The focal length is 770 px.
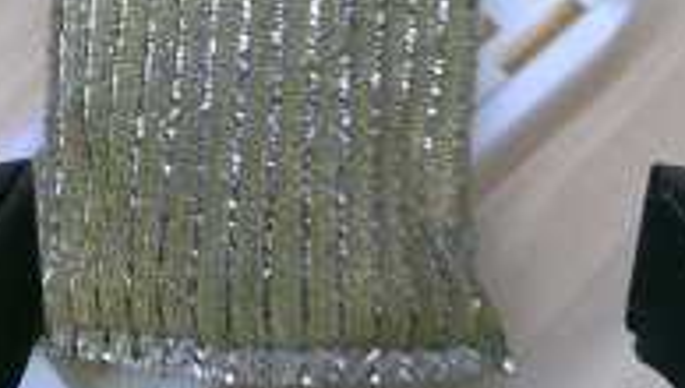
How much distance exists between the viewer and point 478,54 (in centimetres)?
15.2

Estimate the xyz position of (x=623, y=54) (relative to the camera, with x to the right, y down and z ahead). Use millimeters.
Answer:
(62, -31, 176)

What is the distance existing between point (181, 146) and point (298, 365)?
4.7 centimetres

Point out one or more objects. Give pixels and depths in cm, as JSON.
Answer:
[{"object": "gold-and-silver glittery sponge", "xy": [270, 61], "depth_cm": 14.7}]

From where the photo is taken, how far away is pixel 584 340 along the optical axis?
16.6 cm

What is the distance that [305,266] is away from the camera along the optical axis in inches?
5.61

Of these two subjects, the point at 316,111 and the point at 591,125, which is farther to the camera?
the point at 591,125

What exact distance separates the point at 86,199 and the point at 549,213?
0.321 ft

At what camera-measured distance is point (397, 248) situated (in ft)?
0.470

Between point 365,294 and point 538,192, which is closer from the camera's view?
point 365,294

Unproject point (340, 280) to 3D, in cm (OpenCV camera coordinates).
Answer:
(-0.1, 1.6, 14.2)

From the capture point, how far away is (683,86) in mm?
174

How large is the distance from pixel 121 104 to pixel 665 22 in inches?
4.74

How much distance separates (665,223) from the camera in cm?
9.4

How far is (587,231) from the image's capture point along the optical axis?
0.170m

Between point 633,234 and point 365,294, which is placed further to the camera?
point 633,234

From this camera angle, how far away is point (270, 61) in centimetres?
14.7

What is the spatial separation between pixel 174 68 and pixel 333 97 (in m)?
0.032
